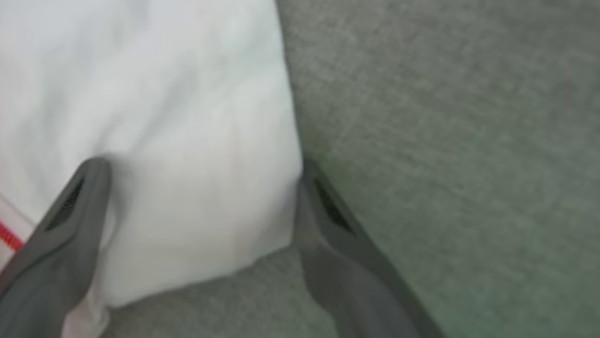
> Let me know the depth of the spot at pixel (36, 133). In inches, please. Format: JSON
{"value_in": 3.6}
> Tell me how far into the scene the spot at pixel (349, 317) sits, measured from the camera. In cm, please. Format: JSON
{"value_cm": 8.1}
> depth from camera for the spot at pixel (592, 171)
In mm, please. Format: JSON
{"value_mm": 95}
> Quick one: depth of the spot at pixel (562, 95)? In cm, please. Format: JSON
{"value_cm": 9.3}
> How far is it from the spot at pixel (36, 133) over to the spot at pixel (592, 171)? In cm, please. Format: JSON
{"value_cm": 11.1}
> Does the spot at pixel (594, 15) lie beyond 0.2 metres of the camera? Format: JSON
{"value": false}
